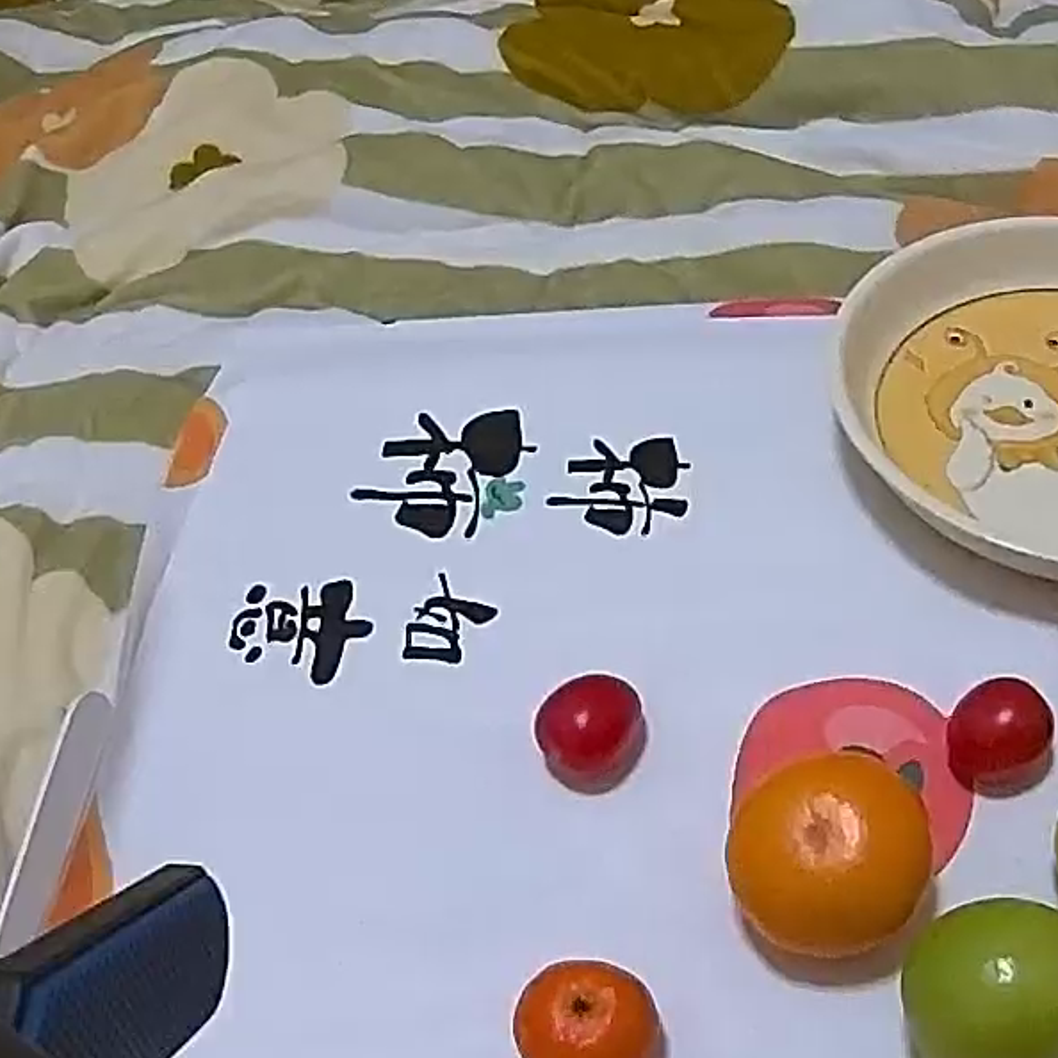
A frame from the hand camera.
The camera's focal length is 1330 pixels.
[request] To slide the orange @ column 834, row 829 away from the centre of the photo, which side of it should you push on, left or right?
[reply] Left.
[request] With the gripper at the image centre, which of its sides is less likely to bump the apple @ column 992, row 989, left or right?
[reply] Left.
